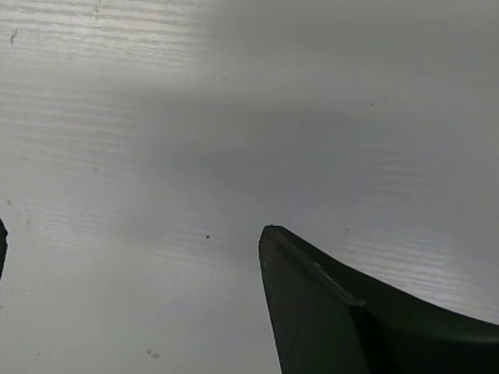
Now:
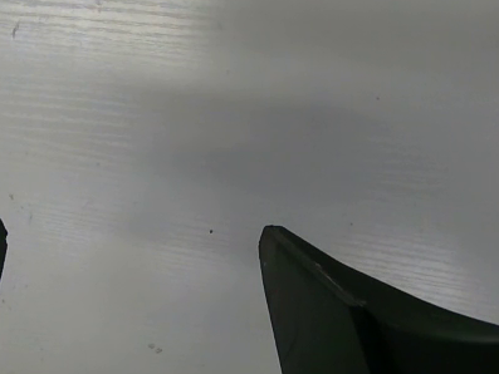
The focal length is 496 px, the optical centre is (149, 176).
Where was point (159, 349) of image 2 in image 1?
[156, 354]
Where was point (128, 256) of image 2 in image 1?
[126, 262]
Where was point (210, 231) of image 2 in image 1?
[207, 237]
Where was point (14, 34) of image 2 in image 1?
[12, 41]
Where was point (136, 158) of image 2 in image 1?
[133, 164]
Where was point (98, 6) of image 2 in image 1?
[96, 14]
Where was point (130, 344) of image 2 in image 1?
[127, 349]
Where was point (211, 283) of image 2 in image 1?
[208, 288]
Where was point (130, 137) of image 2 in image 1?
[127, 143]
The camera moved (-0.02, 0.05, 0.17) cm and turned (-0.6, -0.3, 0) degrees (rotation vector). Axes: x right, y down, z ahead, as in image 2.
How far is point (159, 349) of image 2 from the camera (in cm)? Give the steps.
In image 1: (156, 354)
Lens distortion: small
Corrected for the turn = (156, 354) rotated by (0.6, 0.3, 0) degrees = (159, 348)
Disparity in y = 348 - 349 = -1 px, too small to triangulate
Estimated depth ≈ 31.5 cm
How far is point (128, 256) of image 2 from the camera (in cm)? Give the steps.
In image 1: (126, 262)
Lens distortion: small
Corrected for the turn = (126, 262) rotated by (0.6, 0.3, 0) degrees = (129, 257)
Disparity in x = 129 - 128 = 1 px, too small to triangulate
Estimated depth ≈ 30.0 cm
